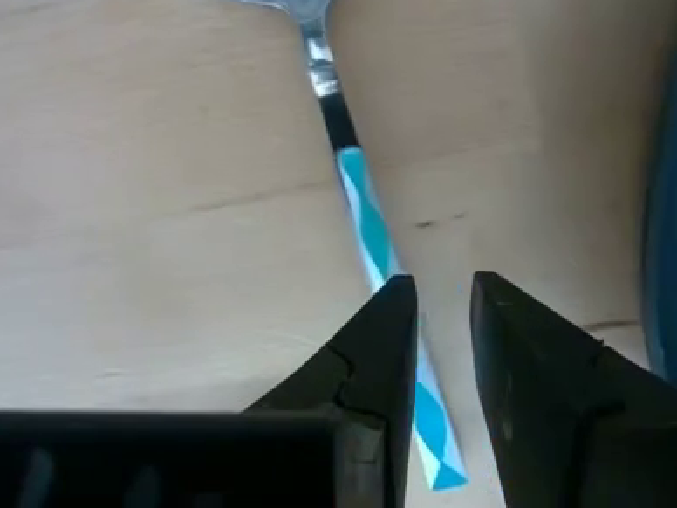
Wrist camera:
<question>Is the spoon @ (341, 126) left or right of the robot hand?</question>
<answer>Left.</answer>
<question>tcp to the spoon @ (341, 126) along the approach axis, how far</question>
<answer>~2 centimetres.</answer>
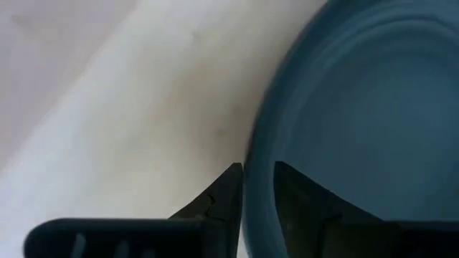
<question>Is the plate @ (373, 107) left or right of the robot hand?</question>
<answer>Right.</answer>
<question>tcp to the plate @ (373, 107) along the approach axis, how far</question>
<answer>~5 centimetres.</answer>
